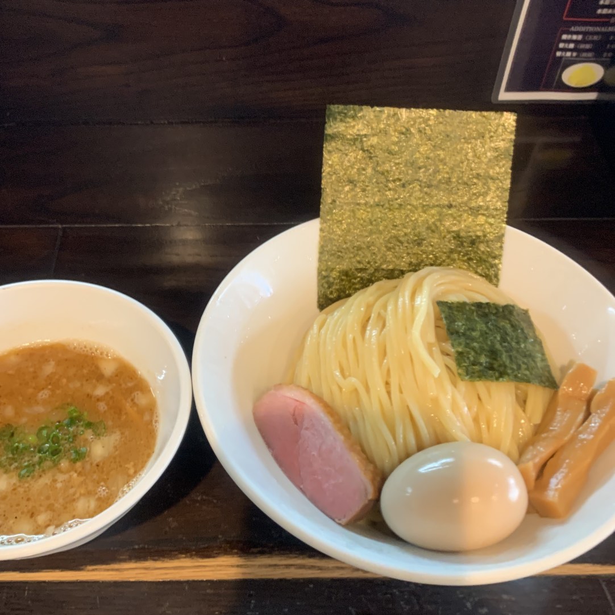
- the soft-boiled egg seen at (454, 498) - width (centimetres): 4.1
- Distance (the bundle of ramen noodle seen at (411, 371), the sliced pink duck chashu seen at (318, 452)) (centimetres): 5.7
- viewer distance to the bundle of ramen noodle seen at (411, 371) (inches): 14.5
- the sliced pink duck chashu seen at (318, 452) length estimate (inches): 2.5
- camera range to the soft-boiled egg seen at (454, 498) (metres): 0.317
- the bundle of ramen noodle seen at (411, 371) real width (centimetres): 10.7
